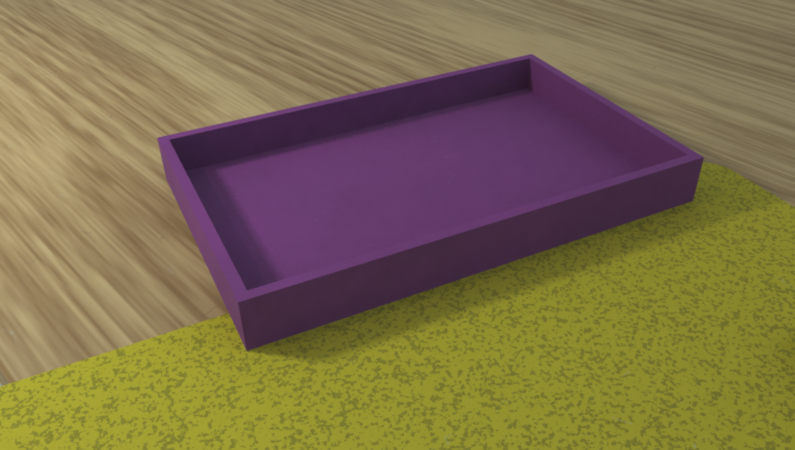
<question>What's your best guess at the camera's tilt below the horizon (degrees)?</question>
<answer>35</answer>
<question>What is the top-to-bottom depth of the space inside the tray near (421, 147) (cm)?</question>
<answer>2.0</answer>
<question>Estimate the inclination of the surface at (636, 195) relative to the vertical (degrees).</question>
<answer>0</answer>
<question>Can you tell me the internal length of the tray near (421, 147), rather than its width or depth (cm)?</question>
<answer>21.5</answer>
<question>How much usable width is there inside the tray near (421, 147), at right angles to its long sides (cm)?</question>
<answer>13.1</answer>
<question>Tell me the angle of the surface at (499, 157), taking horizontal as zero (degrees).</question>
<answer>0</answer>
